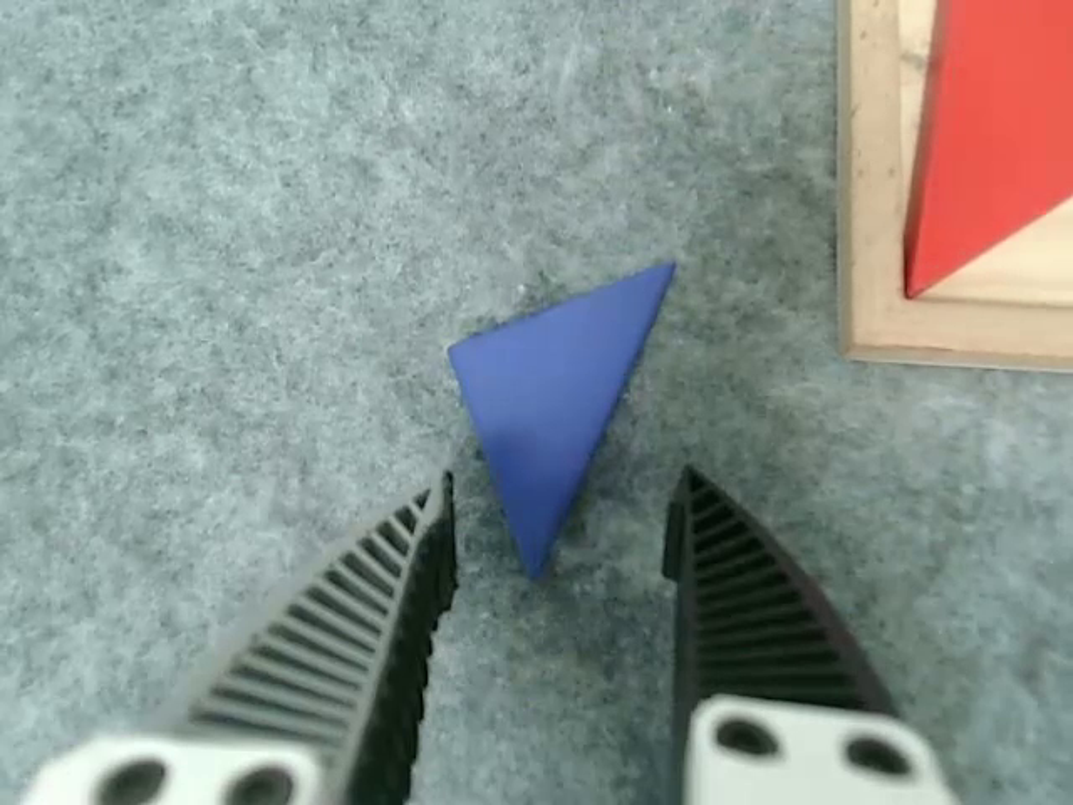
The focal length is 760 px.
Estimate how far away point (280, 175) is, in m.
0.138
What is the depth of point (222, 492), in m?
0.133
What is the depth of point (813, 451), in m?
0.132
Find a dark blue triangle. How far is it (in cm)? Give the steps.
Pixel: (554, 394)
Opposite edges: (450, 351), (609, 423)
Apparent span = sqrt((609 - 450)^2 + (423 - 351)^2) = 175 px
Physical span: about 2.9 cm
Depth = focal length * physical span / apparent span = 760 * 2.9 / 175 = 12.6 cm
